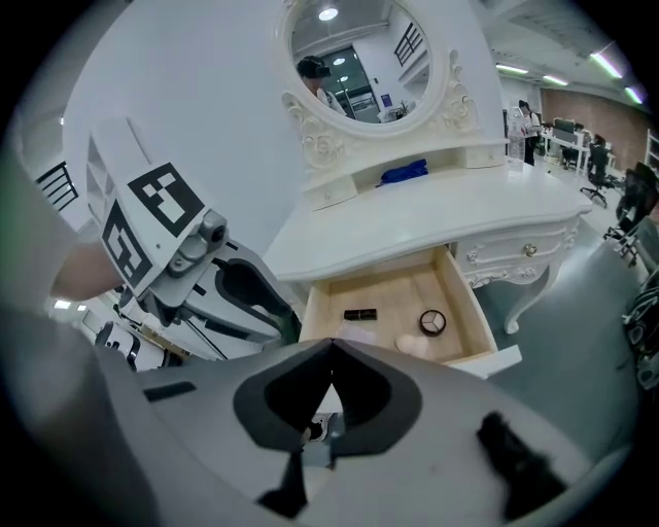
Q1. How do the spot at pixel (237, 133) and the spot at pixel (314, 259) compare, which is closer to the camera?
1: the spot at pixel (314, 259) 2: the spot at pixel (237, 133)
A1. 1

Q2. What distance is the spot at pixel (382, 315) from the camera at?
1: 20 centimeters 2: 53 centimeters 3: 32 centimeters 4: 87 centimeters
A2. 3

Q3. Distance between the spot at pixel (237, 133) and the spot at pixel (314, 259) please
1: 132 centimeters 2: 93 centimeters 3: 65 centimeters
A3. 3

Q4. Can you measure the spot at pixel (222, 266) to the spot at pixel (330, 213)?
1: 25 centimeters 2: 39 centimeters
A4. 2

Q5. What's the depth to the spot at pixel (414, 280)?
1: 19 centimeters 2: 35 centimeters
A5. 2

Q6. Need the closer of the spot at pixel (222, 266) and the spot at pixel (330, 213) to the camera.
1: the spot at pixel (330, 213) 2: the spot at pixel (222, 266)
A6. 2

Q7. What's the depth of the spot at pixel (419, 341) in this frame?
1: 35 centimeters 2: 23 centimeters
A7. 2

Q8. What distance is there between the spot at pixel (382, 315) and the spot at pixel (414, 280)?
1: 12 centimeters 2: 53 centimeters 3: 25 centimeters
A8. 1

